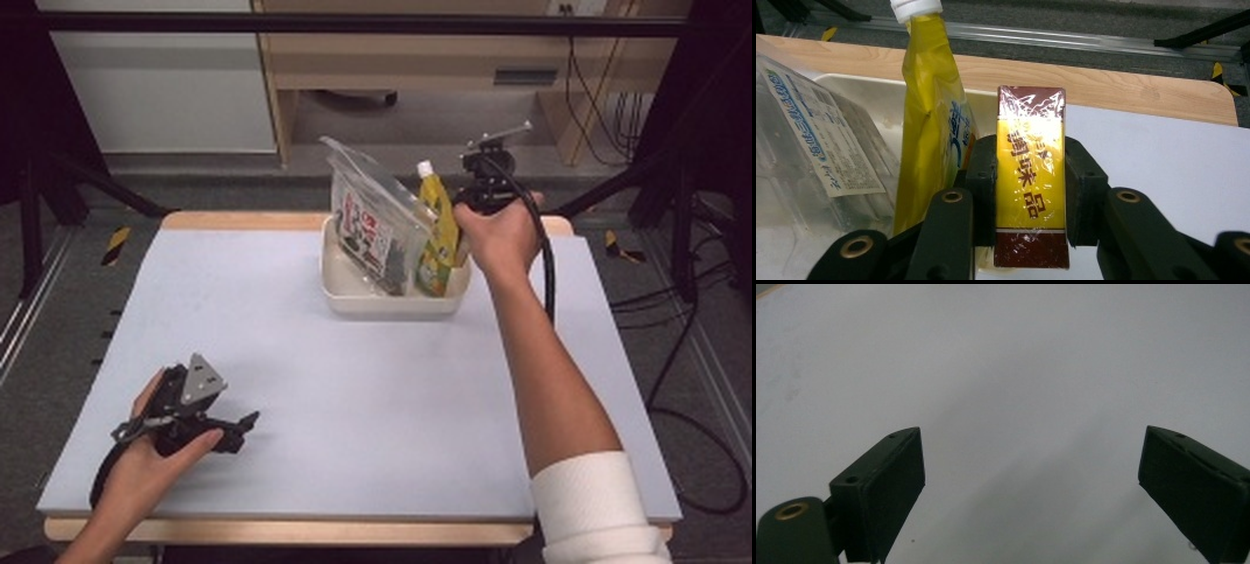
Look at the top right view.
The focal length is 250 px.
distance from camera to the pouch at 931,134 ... 8.4 centimetres
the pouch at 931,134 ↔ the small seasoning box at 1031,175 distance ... 3.8 centimetres
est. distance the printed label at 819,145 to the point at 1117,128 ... 28.5 centimetres
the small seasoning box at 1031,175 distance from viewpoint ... 9.1 centimetres
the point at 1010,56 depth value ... 111.0 centimetres
